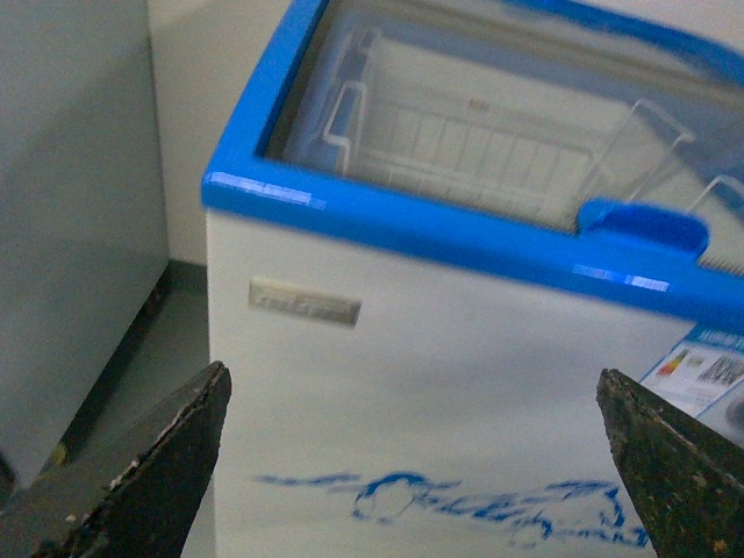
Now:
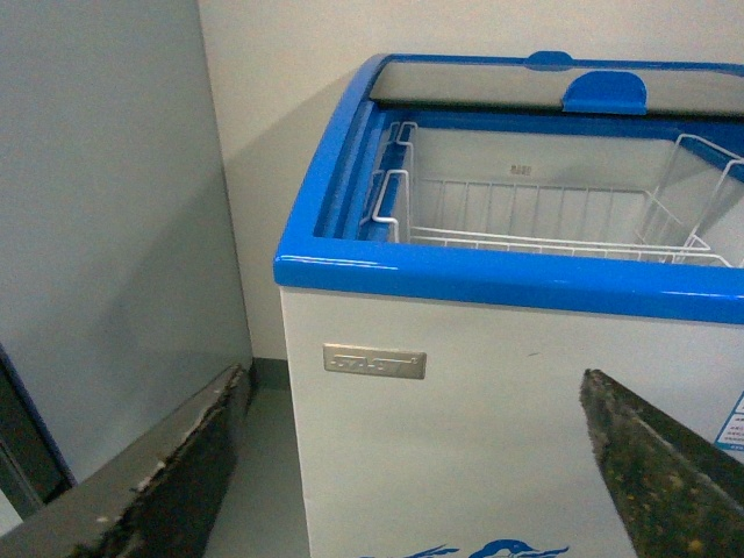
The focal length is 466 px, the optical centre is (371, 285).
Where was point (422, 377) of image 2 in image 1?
[353, 325]
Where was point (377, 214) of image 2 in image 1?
[328, 131]
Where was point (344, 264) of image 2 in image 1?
[286, 196]
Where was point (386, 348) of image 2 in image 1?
[319, 290]
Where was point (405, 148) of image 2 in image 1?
[365, 58]
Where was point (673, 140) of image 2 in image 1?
[630, 104]
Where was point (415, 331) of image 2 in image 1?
[353, 278]
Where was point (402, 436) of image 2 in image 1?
[323, 377]
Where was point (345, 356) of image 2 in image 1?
[273, 295]
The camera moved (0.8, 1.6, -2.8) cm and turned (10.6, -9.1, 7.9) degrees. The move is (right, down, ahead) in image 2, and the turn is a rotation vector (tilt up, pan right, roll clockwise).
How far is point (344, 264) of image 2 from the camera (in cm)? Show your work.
Same point in image 1: (286, 196)
Lens distortion: small
Corrected for the turn = (286, 196) rotated by (-10.6, 9.1, -7.9) degrees = (356, 291)
Parallax in y = 291 − 264 = 27 px
Pixels from centre = 291 − 285 = 6 px
Depth = (focal length × move down − pixels from centre × move ahead) ÷ parallax = (466 × 1.6 − 6 × (-2.8)) ÷ 27 = (745.6 − (-16.8)) ÷ 27 = 762.4 ÷ 27 = 28.2 cm
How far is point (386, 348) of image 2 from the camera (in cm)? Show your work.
Same point in image 1: (319, 290)
Lens distortion: small
Corrected for the turn = (319, 290) rotated by (-10.6, 9.1, -7.9) degrees = (400, 379)
Parallax in y = 379 − 348 = 31 px
Pixels from centre = 379 − 285 = 94 px
Depth = (focal length × move down − pixels from centre × move ahead) ÷ parallax = (466 × 1.6 − 94 × (-2.8)) ÷ 31 = (745.6 − (-263.2)) ÷ 31 = 1008.8 ÷ 31 = 32.5 cm
